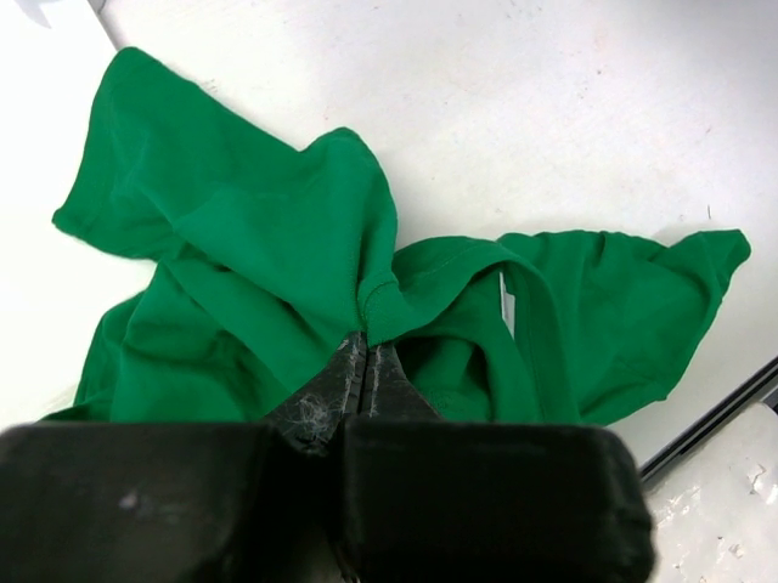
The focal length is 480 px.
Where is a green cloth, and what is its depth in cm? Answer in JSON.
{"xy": [269, 237], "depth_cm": 25.9}
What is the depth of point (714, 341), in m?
0.336
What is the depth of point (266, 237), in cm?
25.8
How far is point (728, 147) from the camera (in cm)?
37.1
